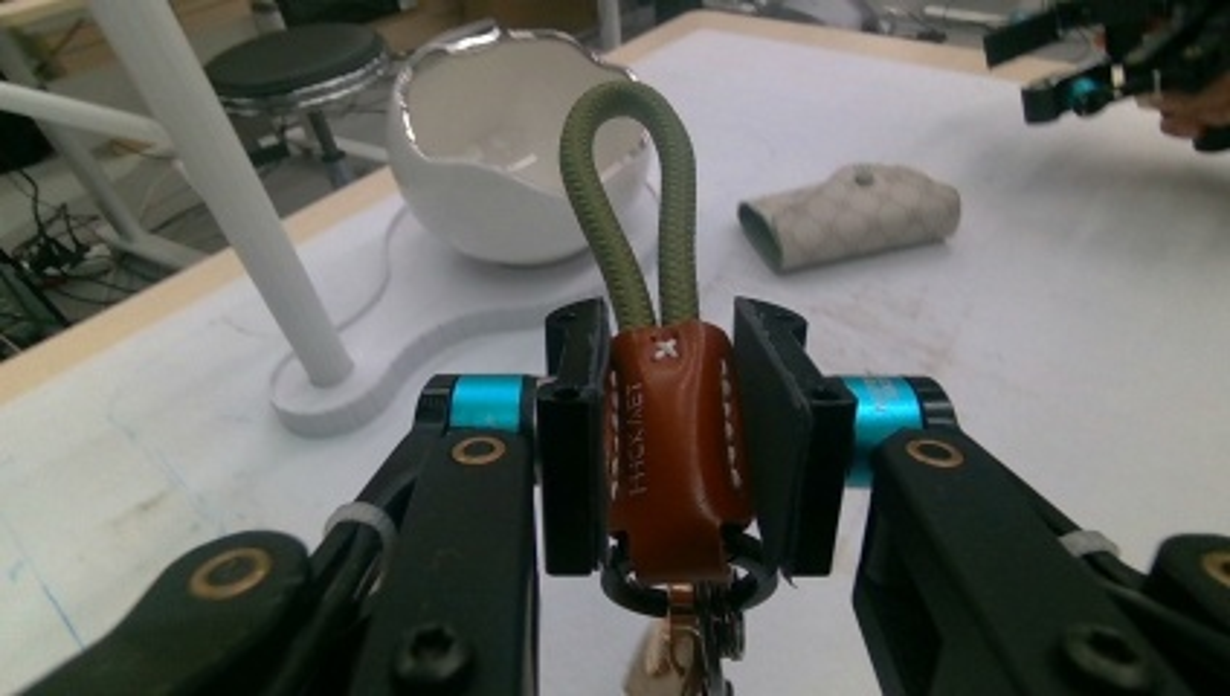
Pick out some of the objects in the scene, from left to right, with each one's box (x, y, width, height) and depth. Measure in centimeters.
- white stand: [90, 0, 264, 389], 17.9 cm
- black round stool: [206, 23, 183, 165], 100.5 cm
- white stand: [273, 188, 386, 247], 33.1 cm
- white ceramic bowl: [389, 26, 261, 238], 34.7 cm

